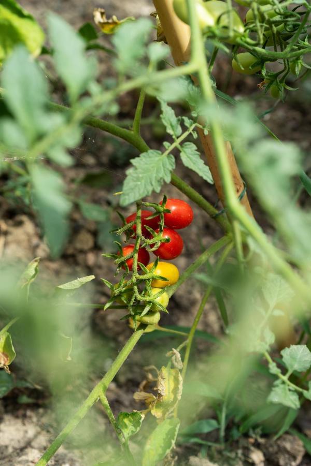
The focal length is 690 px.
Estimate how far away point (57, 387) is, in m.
0.735
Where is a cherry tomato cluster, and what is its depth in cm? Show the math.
Location: (152, 271)
Edges: (132, 324), (167, 199)
Size in pixels = sqrt((167 - 132)^2 + (324 - 199)^2) = 130 px
True size: about 10.1 cm
Depth = focal length * true size / size in pixels = 690 * 10.1 / 130 = 53.6 cm
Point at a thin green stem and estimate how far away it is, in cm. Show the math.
Location: (144, 148)
Edges: (51, 103), (228, 222)
Size in pixels = sqrt((228 - 51)^2 + (222 - 103)^2) = 213 px
True size: about 17.4 cm
Depth = focal length * true size / size in pixels = 690 * 17.4 / 213 = 56.4 cm
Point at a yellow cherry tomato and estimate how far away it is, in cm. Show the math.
Location: (165, 273)
Edges: (148, 270), (179, 274)
Size in pixels = sqrt((179 - 148)^2 + (274 - 270)^2) = 31 px
True size: about 2.4 cm
Depth = focal length * true size / size in pixels = 690 * 2.4 / 31 = 53.4 cm
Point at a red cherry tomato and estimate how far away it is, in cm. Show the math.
Location: (144, 222)
Edges: (126, 217), (158, 226)
Size in pixels = sqrt((158 - 126)^2 + (226 - 217)^2) = 33 px
True size: about 2.7 cm
Depth = focal length * true size / size in pixels = 690 * 2.7 / 33 = 56.5 cm
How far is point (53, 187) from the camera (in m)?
0.356
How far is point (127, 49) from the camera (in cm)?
37.5
